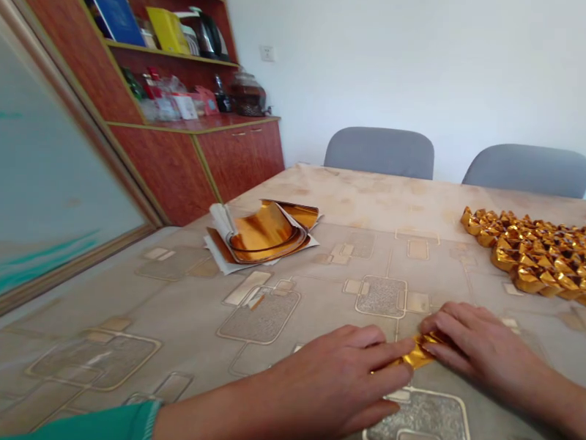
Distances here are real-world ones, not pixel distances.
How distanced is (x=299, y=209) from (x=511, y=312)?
0.420 meters

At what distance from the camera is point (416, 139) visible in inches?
29.33

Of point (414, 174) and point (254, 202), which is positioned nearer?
point (254, 202)

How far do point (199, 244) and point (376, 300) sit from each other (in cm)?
31.1

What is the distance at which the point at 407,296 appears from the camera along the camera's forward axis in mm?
288

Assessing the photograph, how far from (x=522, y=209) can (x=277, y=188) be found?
67.2 cm

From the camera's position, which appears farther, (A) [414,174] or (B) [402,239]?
(A) [414,174]

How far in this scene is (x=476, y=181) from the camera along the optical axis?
64.9cm

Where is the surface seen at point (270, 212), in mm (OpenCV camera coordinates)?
(-36, -20, 476)

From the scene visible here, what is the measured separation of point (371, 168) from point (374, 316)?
0.722 metres

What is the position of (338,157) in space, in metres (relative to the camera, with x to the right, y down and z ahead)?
(0.167, -0.309, 0.851)

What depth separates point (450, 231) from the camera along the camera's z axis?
409mm

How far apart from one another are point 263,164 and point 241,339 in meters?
1.645

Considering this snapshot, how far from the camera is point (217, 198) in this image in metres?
1.420

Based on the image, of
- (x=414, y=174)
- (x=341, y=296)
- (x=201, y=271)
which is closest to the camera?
(x=341, y=296)

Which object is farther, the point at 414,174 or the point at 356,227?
the point at 414,174

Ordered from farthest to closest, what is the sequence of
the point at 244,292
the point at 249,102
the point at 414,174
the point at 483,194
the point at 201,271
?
the point at 249,102, the point at 414,174, the point at 483,194, the point at 201,271, the point at 244,292

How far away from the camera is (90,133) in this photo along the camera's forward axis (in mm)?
1372

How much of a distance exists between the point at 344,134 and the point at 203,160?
2.470 ft

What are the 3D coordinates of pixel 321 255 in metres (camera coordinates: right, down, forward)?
(0.047, 0.078, 0.387)

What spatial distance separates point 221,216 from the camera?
418mm

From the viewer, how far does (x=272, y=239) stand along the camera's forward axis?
396 mm

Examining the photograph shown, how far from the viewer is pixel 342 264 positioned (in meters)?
0.364
